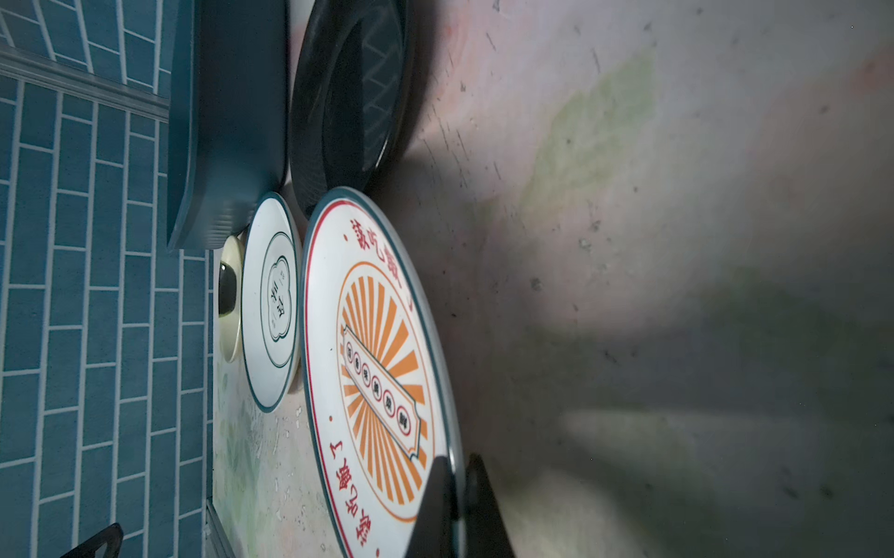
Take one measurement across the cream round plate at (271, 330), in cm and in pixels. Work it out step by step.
Actual size ≈ 18.1 cm
Edge pixels: (269, 411), (272, 193)
Size in pixels = sqrt((272 - 269)^2 + (411 - 193)^2) = 218 px
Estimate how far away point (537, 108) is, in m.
0.109
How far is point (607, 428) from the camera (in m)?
0.091
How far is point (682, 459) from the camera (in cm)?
7.8
